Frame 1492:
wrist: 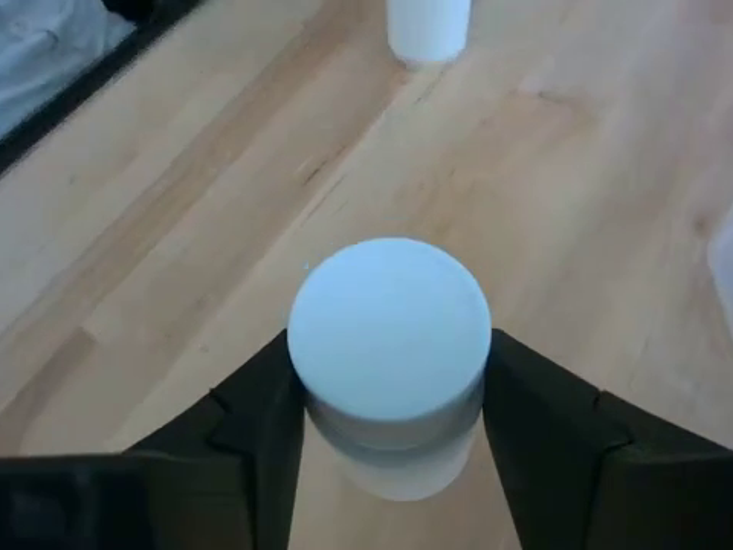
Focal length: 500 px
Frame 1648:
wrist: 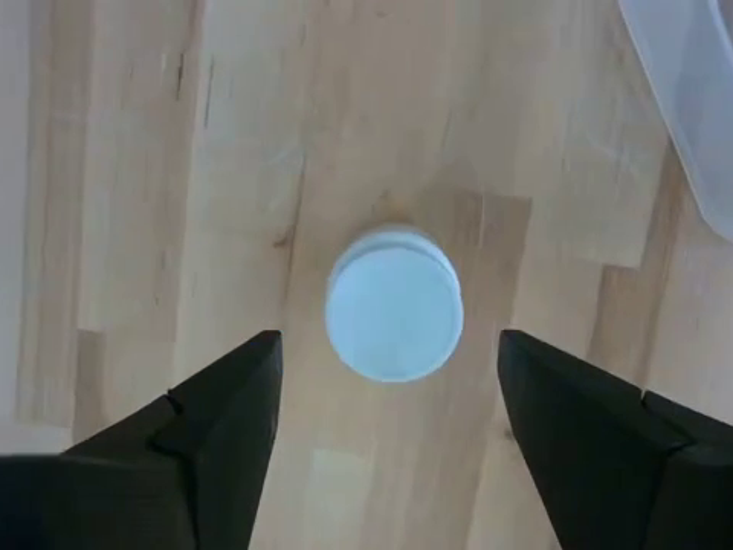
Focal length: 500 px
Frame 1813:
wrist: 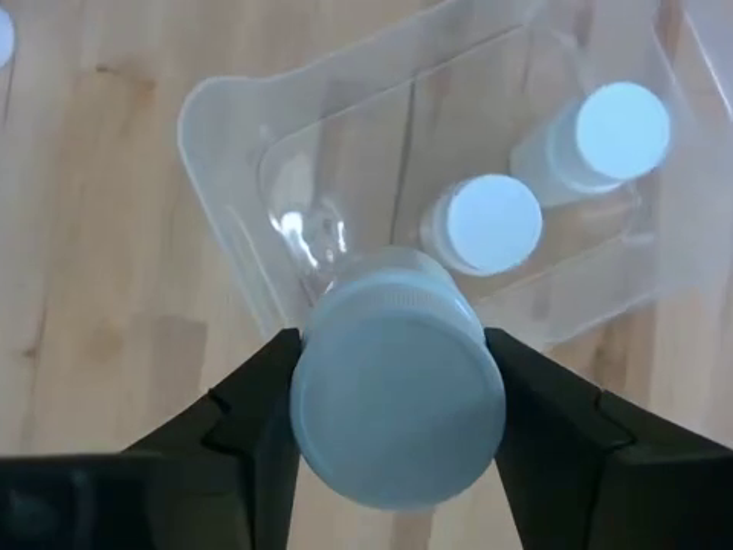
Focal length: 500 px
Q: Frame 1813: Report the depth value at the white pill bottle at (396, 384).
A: approximately 8.2 centimeters
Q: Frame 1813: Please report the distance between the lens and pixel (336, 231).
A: approximately 26.1 centimeters
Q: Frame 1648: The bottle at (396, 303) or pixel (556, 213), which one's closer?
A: the bottle at (396, 303)
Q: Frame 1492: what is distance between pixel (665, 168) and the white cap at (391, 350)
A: approximately 18.8 centimeters
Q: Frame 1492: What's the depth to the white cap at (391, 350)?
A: approximately 8.8 centimeters
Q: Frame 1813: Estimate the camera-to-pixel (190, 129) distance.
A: approximately 25.9 centimeters
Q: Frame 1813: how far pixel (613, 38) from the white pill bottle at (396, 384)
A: approximately 25.8 centimeters
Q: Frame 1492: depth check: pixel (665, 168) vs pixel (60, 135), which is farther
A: pixel (60, 135)
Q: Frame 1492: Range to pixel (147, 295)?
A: approximately 20.4 centimeters
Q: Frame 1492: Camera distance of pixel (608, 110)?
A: approximately 23.3 centimeters
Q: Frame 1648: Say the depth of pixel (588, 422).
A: approximately 7.5 centimeters
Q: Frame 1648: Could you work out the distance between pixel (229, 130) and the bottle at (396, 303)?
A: approximately 11.2 centimeters
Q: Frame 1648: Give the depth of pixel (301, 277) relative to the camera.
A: approximately 20.3 centimeters
